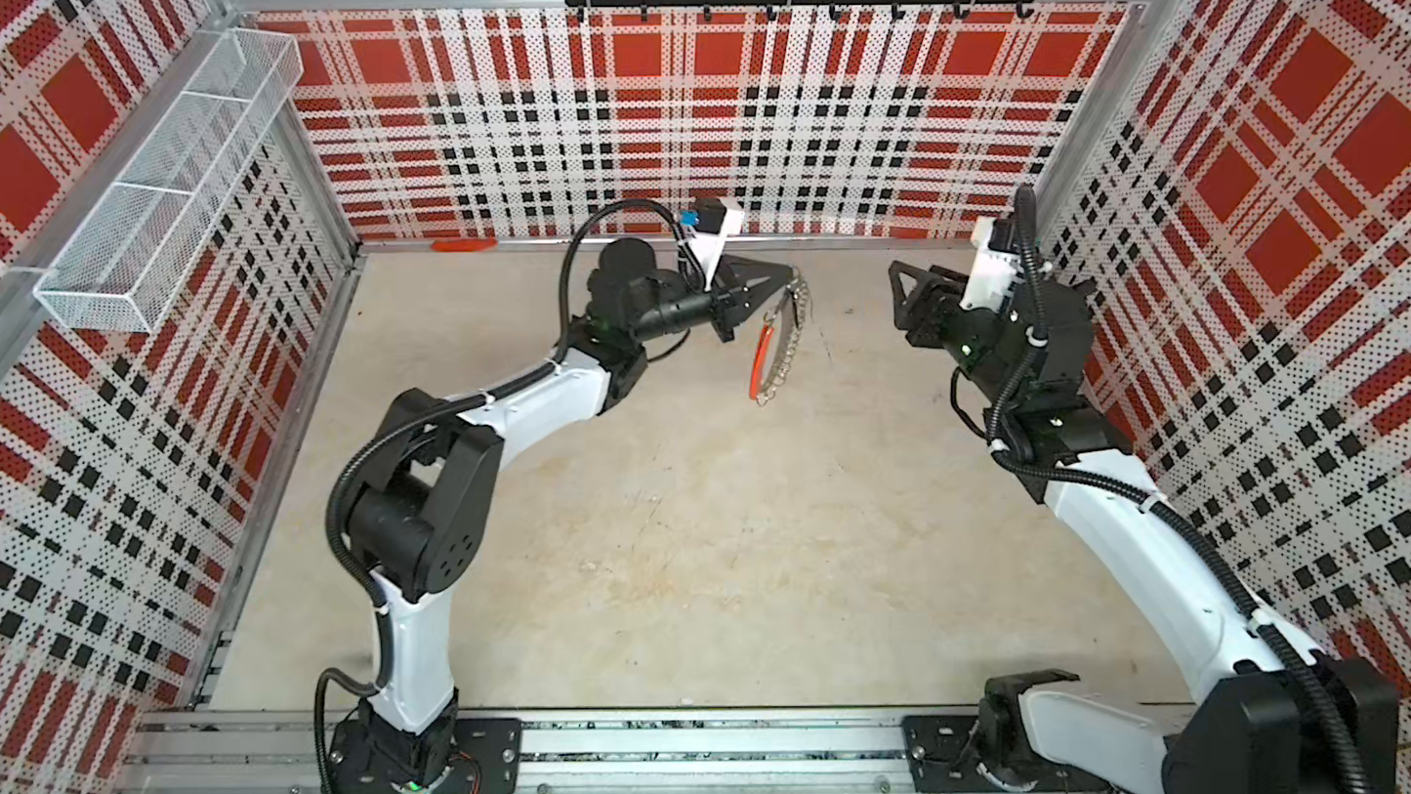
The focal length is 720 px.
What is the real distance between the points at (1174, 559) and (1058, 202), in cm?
83.1
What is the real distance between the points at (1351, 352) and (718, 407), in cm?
68.4
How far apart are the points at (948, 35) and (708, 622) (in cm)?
84.4
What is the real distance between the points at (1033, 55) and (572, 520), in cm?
91.0
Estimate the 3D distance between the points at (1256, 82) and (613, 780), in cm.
103.3
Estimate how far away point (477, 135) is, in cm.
112.9
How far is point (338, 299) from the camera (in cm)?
123.8
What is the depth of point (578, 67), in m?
1.043
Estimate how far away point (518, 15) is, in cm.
97.4
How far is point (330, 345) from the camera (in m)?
1.128
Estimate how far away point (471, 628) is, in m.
0.842
